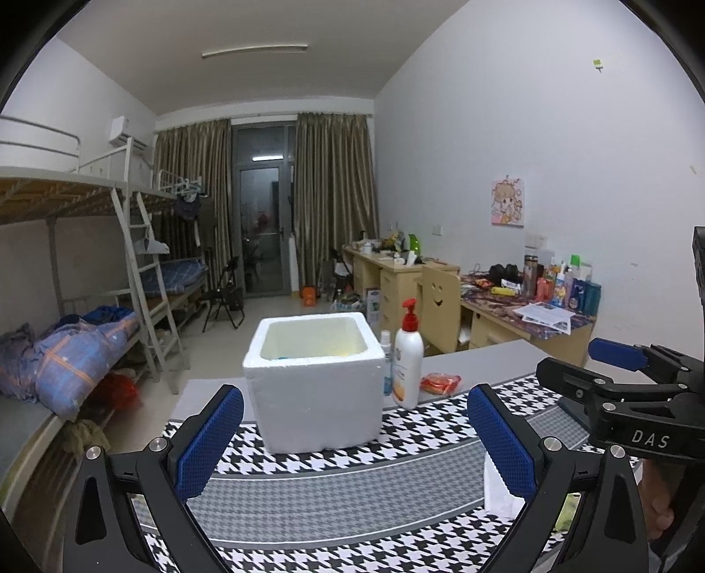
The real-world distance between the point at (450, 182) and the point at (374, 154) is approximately 7 ft.
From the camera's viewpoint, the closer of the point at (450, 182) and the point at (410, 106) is the point at (450, 182).
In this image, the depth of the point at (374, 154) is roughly 12 ft.
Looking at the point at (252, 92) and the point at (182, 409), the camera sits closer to the point at (182, 409).
